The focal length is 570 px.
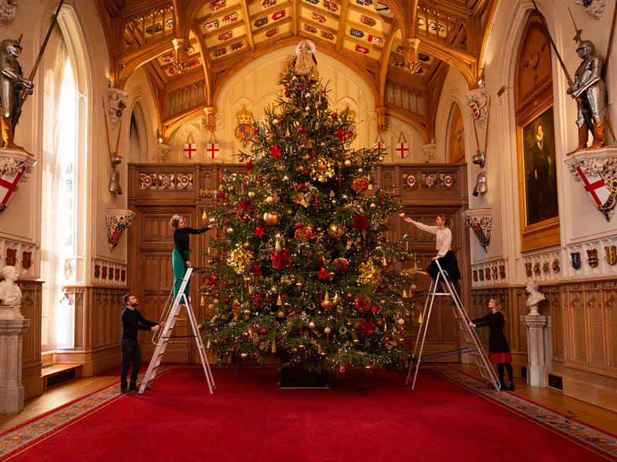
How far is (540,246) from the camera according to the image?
9258 millimetres

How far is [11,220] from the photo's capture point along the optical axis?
7.48 m

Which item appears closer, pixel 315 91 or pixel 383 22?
pixel 315 91

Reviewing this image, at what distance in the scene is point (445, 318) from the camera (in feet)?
41.8

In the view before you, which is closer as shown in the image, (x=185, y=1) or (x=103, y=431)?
(x=103, y=431)

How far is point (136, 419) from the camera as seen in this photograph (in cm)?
618

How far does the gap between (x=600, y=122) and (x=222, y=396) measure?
19.5 ft

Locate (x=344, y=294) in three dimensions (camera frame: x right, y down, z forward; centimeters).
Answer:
(50, 89, 804)

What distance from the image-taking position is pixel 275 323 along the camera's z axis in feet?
25.9

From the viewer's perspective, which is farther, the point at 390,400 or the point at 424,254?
the point at 424,254

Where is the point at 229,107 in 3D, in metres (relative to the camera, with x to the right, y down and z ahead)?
(-2.24, -3.52, 16.18)

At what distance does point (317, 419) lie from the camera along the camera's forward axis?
6.24m

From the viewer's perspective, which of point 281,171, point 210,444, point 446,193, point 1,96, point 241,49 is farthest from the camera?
point 241,49

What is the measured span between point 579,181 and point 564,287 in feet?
5.04

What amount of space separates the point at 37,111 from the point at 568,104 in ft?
25.0

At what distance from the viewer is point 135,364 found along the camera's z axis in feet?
26.9

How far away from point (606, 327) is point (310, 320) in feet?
12.2

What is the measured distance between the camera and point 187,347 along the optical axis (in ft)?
41.3

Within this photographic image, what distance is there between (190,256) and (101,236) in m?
2.46

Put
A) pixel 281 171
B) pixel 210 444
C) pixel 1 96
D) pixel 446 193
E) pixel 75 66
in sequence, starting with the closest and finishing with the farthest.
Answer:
pixel 210 444 → pixel 1 96 → pixel 281 171 → pixel 75 66 → pixel 446 193

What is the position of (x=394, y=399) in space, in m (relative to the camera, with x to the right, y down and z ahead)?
(1.14, 2.23, 7.57)

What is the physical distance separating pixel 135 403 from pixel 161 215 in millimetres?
6396

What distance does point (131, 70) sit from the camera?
38.4 ft
